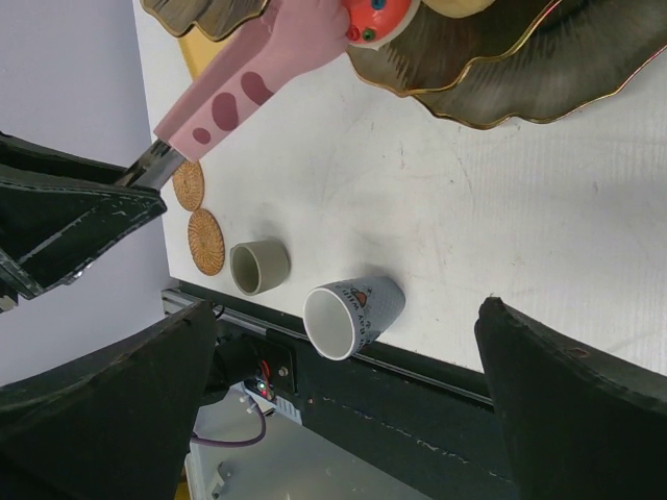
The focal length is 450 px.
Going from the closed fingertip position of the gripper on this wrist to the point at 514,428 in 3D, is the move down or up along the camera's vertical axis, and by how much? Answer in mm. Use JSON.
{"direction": "down", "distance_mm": 27}

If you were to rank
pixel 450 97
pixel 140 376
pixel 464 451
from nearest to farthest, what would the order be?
1. pixel 140 376
2. pixel 450 97
3. pixel 464 451

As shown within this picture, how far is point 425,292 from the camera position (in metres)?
0.43

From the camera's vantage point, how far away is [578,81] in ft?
0.93

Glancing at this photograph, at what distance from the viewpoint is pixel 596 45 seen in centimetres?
28.0

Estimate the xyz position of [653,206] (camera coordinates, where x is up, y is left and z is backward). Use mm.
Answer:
(28, -211, -287)

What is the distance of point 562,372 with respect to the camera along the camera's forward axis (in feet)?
0.29

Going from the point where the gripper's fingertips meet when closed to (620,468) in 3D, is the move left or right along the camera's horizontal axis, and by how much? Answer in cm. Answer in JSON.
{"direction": "right", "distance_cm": 4.1}

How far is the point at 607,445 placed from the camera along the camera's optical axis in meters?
0.07

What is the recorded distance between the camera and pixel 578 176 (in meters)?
0.32

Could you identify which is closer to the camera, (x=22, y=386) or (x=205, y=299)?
(x=22, y=386)

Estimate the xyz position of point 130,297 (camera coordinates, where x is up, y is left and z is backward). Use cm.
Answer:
(-9.1, 38.7, -86.9)

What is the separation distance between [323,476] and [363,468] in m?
0.09

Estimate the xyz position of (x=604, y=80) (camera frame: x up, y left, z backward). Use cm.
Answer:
(10.5, -16.8, -27.1)

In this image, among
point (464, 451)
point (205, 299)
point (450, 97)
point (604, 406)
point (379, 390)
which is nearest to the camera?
point (604, 406)

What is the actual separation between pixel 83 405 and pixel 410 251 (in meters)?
0.38

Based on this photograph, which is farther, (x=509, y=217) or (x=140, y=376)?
(x=509, y=217)

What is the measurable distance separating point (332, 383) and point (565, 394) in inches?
19.73

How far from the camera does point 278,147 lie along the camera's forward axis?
1.822ft

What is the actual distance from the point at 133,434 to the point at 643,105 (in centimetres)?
33.3

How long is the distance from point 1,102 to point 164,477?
31.43 inches

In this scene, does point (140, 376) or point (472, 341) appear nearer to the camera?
point (140, 376)

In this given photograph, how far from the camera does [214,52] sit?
61.1 cm

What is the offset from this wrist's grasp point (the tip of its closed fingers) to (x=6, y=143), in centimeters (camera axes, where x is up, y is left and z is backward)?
(7.6, 17.8, -9.5)

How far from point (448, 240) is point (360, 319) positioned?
0.354 feet

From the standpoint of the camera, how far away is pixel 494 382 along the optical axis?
129 millimetres

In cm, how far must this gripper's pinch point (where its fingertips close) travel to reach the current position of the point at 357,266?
34.6
